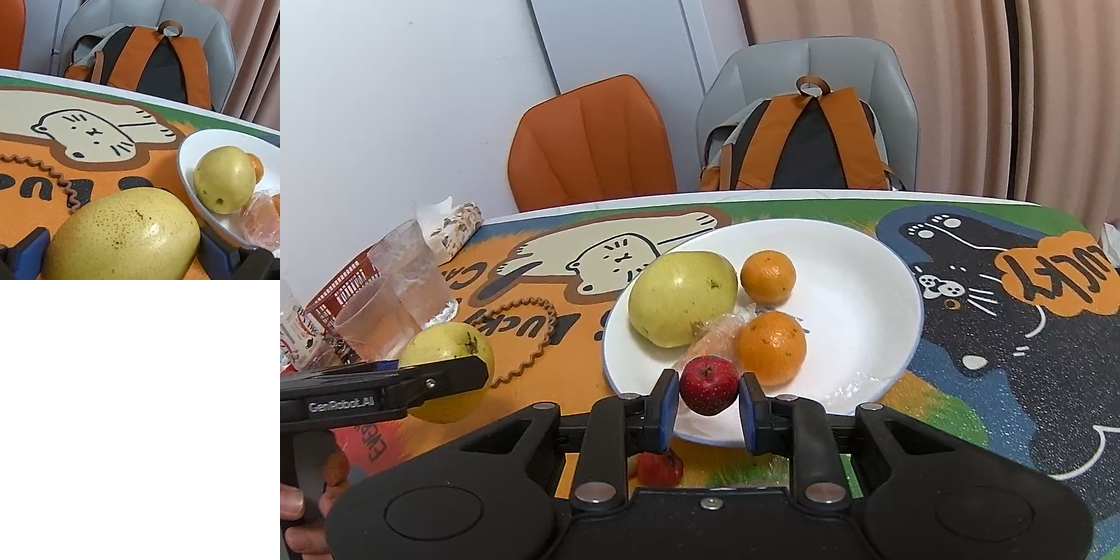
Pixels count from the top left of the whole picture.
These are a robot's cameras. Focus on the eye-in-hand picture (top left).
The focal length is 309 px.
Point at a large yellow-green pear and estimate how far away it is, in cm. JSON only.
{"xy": [121, 251], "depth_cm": 11.2}
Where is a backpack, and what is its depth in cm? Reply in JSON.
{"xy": [148, 61], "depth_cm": 71.3}
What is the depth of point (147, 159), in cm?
35.0
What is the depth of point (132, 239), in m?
0.115
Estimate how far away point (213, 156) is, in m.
0.269
